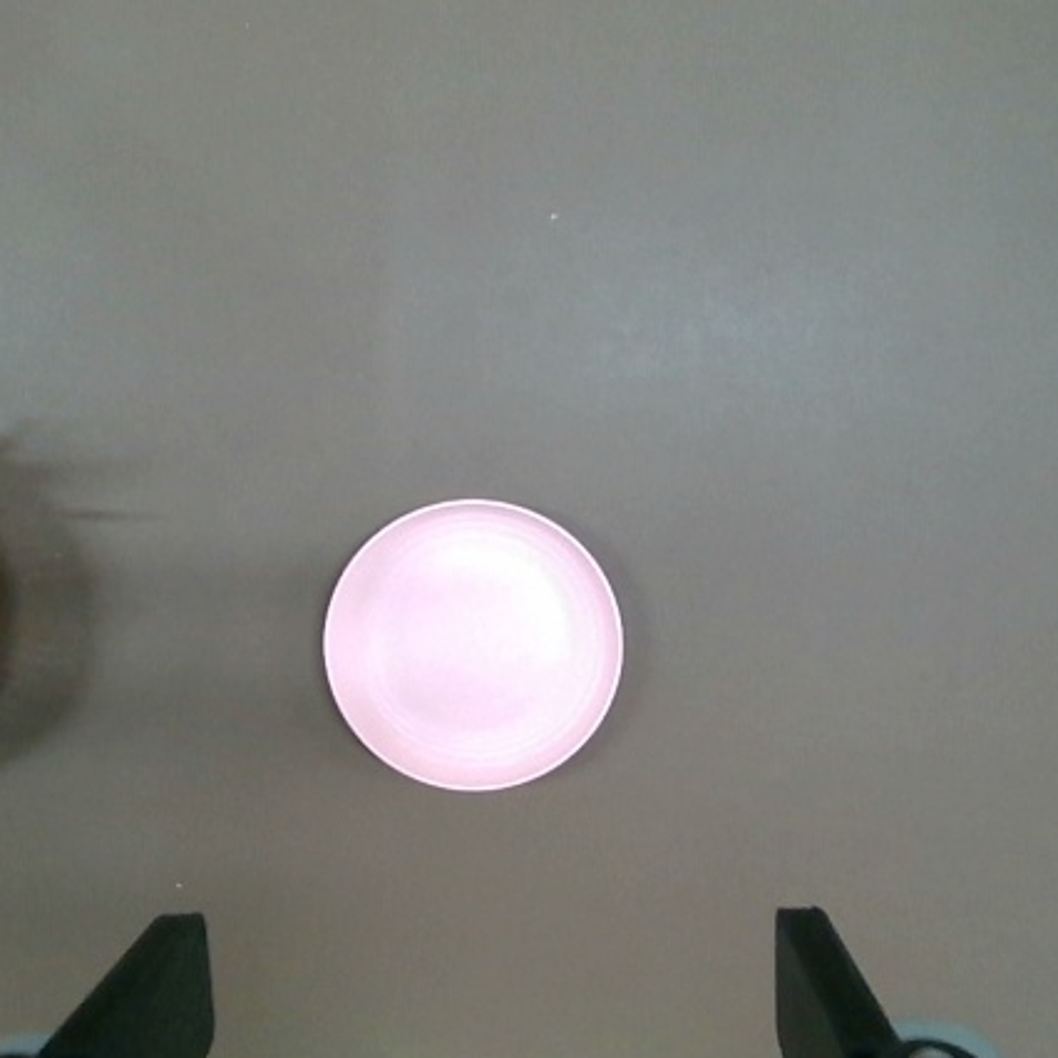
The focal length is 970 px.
What's the pink plate's width? A rough figure will do. Write numbers in words. one hundred ninety-five millimetres
Find the depth of the pink plate. A rough figure will do. Write numbers in words. six hundred forty-eight millimetres
